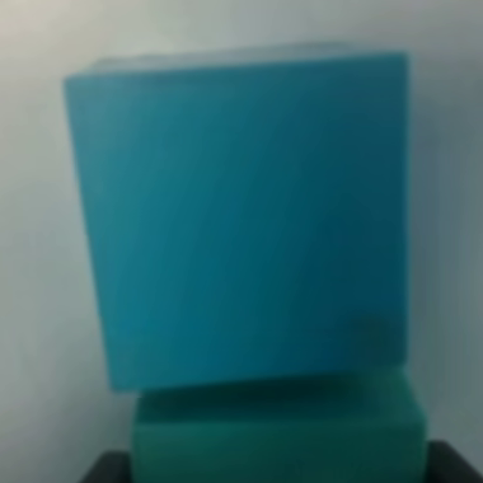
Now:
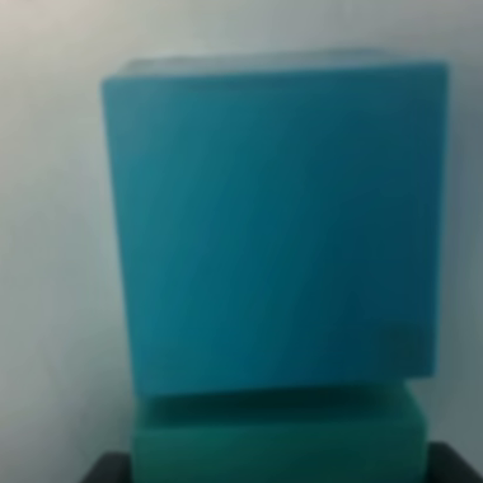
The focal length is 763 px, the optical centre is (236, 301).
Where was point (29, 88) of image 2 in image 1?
[4, 85]
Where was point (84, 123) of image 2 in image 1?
[60, 119]
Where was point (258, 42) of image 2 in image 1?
[230, 33]
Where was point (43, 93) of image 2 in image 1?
[18, 90]
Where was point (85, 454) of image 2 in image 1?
[73, 448]
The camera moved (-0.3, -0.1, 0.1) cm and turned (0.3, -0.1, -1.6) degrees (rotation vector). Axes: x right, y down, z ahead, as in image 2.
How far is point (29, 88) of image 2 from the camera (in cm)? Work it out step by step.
Same point in image 1: (4, 85)
Lens distortion: small
With the camera's turn undone = (4, 85) rotated by (-0.3, 0.1, 1.6) degrees = (12, 83)
Disparity in x = 12 - 29 = -17 px
Pixels from centre = 12 - 236 = -224 px
Depth = (focal length × move right - pixels from centre × move ahead) / disparity = (763 × (-0.3) - (-224) × 0.1) / (-17) = (-228.9 - (-22.4)) / (-17) = -206.5 / (-17) = 12.1 cm
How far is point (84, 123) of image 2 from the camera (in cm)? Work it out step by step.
Same point in image 1: (60, 119)
Lens distortion: small
With the camera's turn undone = (60, 119) rotated by (-0.3, 0.1, 1.6) degrees = (67, 118)
Disparity in x = 67 - 84 = -17 px
Pixels from centre = 67 - 236 = -169 px
Depth = (focal length × move right - pixels from centre × move ahead) / disparity = (763 × (-0.3) - (-169) × 0.1) / (-17) = (-228.9 - (-16.9)) / (-17) = -212 / (-17) = 12.5 cm
